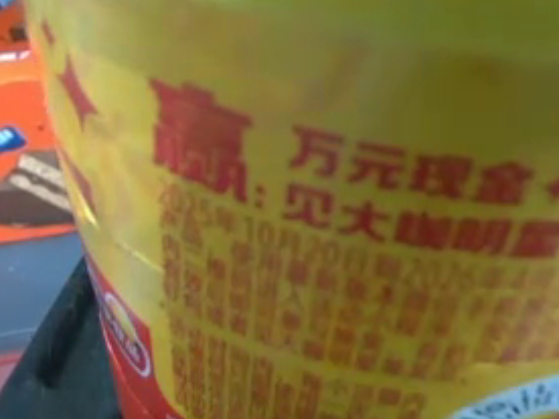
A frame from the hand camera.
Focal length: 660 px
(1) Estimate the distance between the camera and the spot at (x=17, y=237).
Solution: about 14.1 in
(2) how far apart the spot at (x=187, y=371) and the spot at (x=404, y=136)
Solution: about 1.3 in
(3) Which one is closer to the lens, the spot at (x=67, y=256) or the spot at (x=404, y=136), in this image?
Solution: the spot at (x=404, y=136)
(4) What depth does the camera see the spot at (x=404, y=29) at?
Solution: about 1.4 in
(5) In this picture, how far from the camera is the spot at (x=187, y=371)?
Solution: about 2.4 in
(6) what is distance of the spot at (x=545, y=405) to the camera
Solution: about 2.3 in
